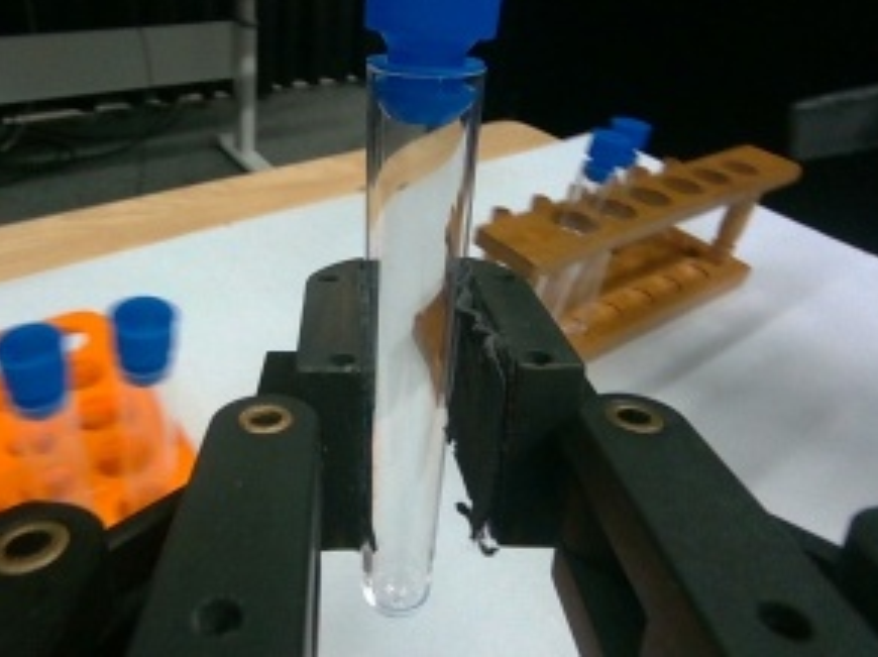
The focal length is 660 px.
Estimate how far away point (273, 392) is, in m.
0.082
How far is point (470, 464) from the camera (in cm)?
8.9
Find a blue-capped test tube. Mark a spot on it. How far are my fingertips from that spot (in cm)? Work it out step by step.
Where the fingertips would meet: at (404, 338), depth ~ 11.4 cm
Blue-capped test tube: at (28, 352), depth ~ 14.8 cm
Forward = object depth - fingertip depth = 14.8 - 11.4 = 3.4 cm
Right of the fingertips ~ -8.2 cm
Down from the fingertips ~ 0.6 cm
Straight-line distance = sqrt(forward**2 + right**2 + down**2) = sqrt(3.4**2 + (-8.2)**2 + 0.6**2) = 8.9 cm
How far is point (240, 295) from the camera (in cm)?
37.4
